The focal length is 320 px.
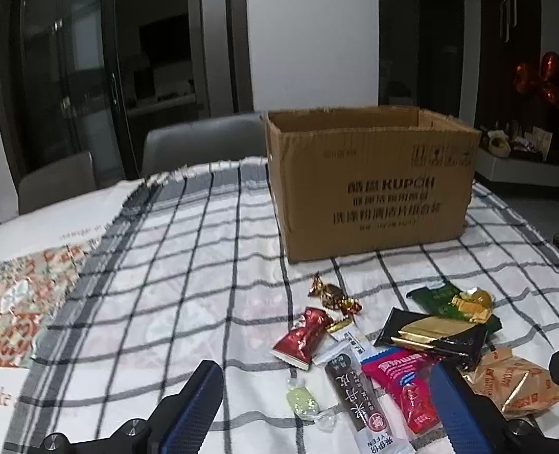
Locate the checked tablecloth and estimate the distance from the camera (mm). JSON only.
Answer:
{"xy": [187, 251], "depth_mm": 418}

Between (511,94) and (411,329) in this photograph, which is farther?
(511,94)

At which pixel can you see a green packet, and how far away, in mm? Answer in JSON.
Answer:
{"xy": [434, 300], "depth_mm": 259}

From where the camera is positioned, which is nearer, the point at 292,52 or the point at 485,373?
the point at 485,373

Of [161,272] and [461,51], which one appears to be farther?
[461,51]

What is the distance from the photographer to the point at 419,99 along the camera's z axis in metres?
3.193

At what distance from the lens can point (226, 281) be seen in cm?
34.9

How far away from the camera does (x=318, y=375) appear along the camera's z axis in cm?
22.7

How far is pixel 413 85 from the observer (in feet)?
10.538

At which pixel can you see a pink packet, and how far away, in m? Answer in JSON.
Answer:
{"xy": [404, 383], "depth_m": 0.183}

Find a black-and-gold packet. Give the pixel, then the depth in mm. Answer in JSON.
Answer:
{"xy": [432, 335], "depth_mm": 215}

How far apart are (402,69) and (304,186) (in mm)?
3709

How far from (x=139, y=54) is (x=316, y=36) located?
114.82 inches

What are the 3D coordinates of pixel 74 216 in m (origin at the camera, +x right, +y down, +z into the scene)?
(-0.498, -0.048, 0.647)

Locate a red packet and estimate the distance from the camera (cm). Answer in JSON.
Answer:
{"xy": [302, 340], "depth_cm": 24.2}

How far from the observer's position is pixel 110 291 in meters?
0.361

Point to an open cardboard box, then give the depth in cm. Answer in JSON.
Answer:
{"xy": [371, 184], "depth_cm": 31.8}

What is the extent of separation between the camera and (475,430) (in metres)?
0.059

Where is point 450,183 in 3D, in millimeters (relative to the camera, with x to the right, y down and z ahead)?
(196, -57, 326)

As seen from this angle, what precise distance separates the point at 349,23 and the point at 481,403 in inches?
61.54

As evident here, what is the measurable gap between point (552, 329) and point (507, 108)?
2.676 meters

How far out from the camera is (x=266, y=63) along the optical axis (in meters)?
1.327

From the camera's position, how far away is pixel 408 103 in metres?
3.297
